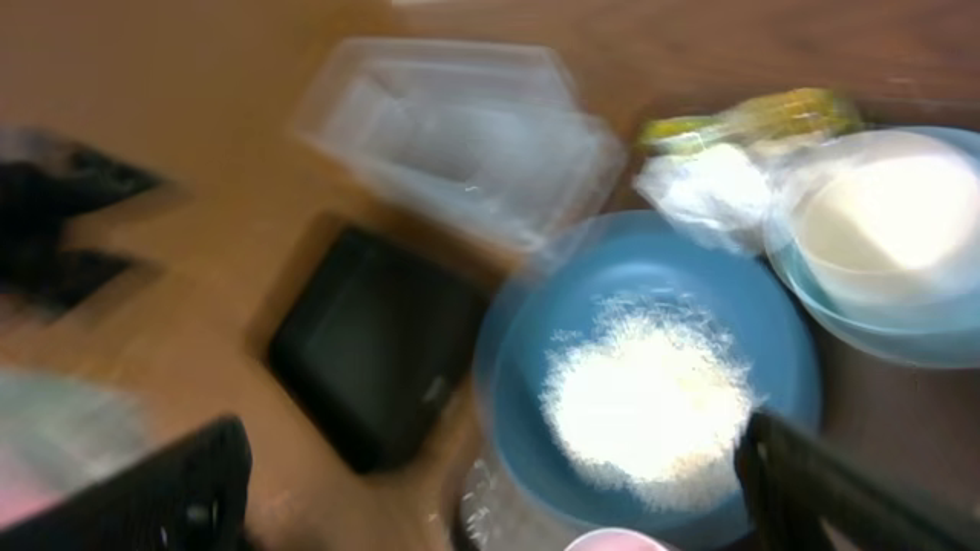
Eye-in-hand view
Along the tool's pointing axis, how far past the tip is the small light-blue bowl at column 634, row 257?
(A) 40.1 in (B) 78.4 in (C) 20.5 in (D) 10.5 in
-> D
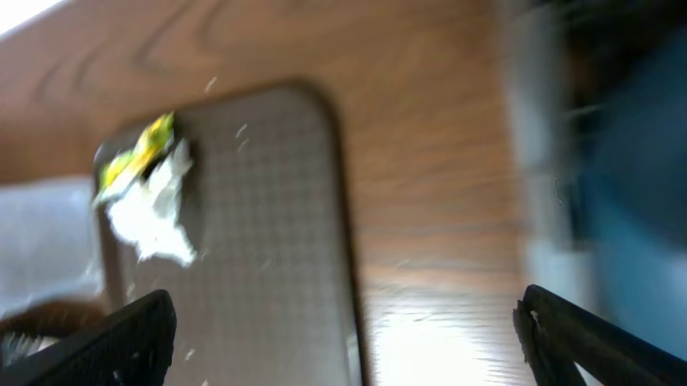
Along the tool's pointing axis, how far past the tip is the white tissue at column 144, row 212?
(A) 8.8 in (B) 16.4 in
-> A
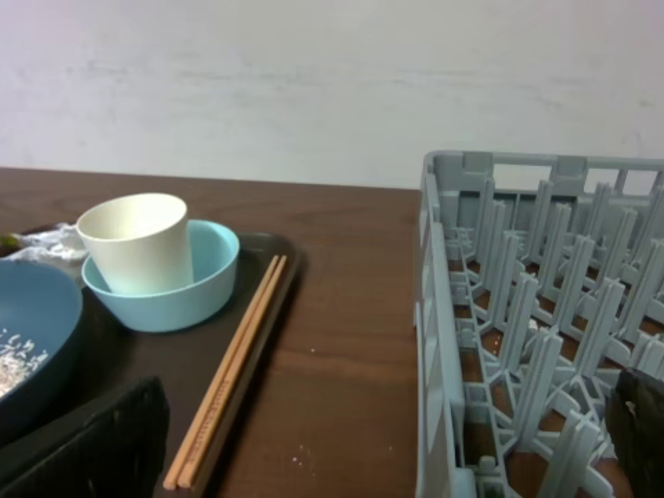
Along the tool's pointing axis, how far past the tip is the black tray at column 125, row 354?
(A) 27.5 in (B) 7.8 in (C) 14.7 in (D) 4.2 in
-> B
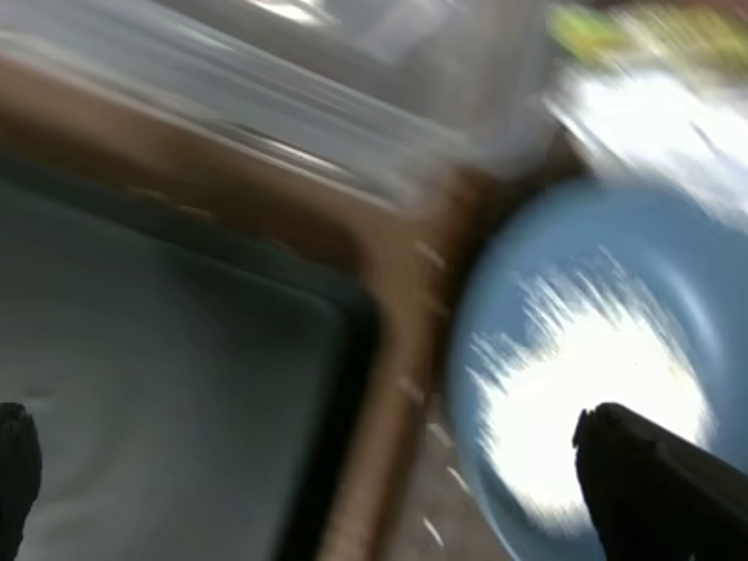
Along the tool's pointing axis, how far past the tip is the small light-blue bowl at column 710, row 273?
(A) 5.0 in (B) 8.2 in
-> B
